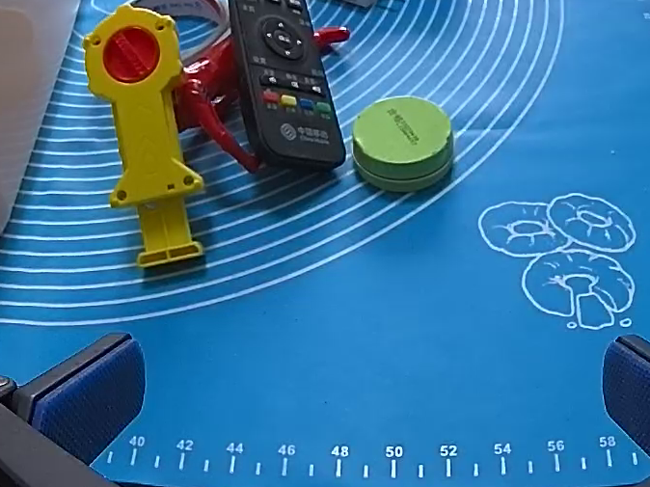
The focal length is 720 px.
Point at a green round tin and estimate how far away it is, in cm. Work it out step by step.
Position in the image: (403, 143)
Opposite edges: (352, 144), (453, 144)
Size in the image = 453 − 352 = 101 px
Physical size ≈ 4.6 cm
Depth = focal length × physical size ÷ size in the image = 720 × 4.6 ÷ 101 = 32.8 cm
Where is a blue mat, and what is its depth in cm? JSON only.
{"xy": [389, 289], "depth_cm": 29.2}
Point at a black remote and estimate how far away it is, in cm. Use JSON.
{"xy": [277, 40], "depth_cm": 34.2}
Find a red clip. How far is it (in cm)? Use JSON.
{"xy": [213, 87], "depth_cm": 34.1}
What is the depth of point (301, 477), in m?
0.24
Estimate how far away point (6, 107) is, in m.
0.31
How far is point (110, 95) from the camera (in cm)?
29.4
